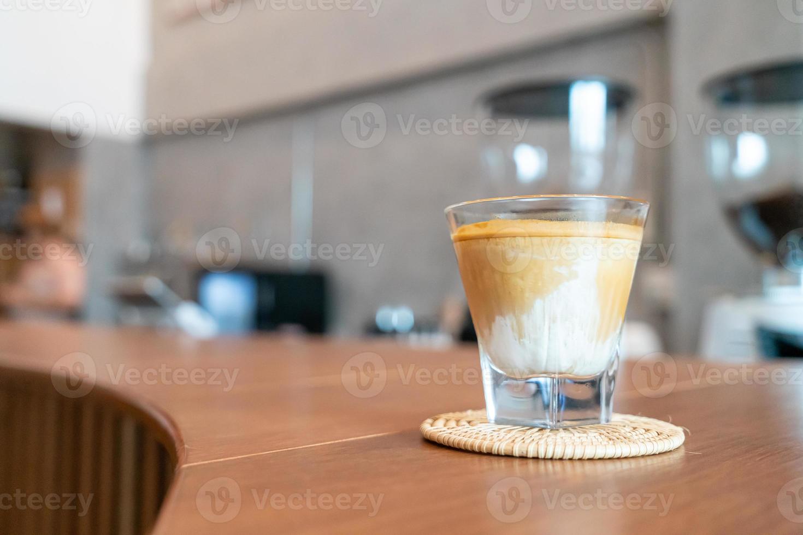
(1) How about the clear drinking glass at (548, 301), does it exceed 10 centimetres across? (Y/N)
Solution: N.
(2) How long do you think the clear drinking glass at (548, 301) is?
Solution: Roughly 9.4 centimetres at its longest.
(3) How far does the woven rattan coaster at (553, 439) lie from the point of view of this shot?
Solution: Depth: 42.2 centimetres.
